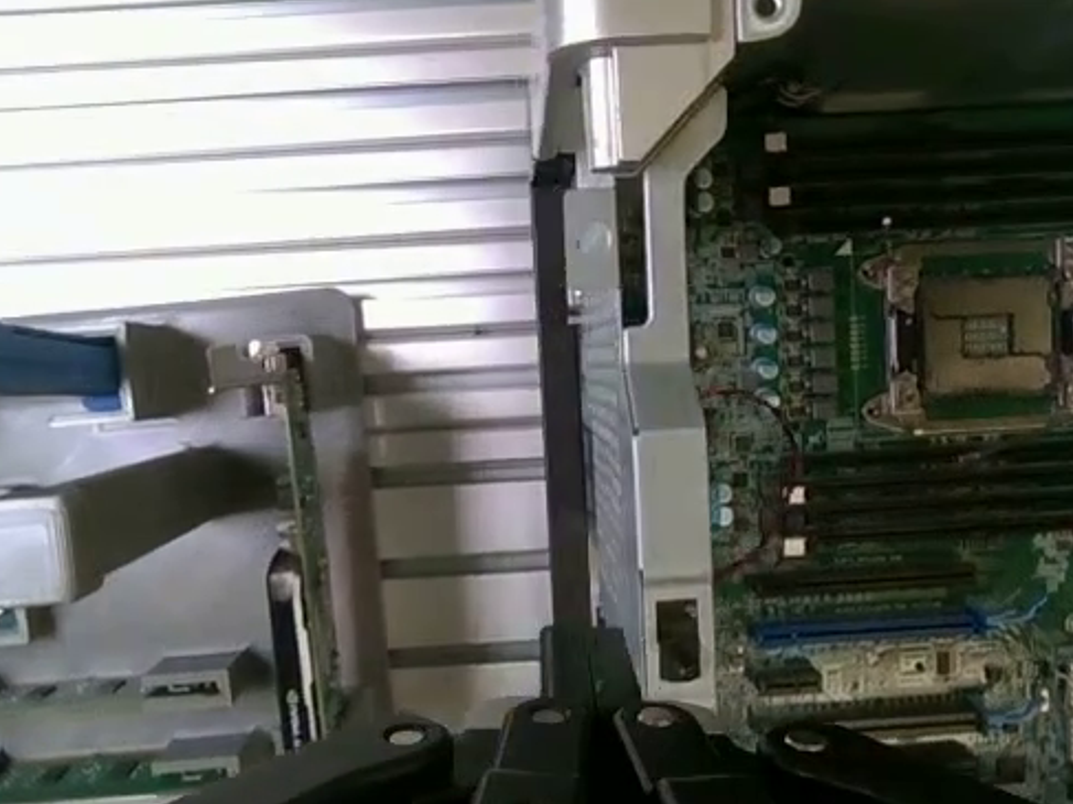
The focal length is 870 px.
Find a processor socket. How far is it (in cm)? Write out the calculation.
Position in the image: (985, 353)
Edges: (979, 244), (984, 429)
Apparent size = √((984 − 979)² + (429 − 244)²) = 185 px
Real size ≈ 7.5 cm
Depth = focal length × real size / apparent size = 870 × 7.5 / 185 = 35.3 cm
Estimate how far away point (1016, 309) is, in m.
0.349
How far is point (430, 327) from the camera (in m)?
0.372
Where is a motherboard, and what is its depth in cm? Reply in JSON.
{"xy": [955, 309], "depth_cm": 34.9}
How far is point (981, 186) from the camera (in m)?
0.346
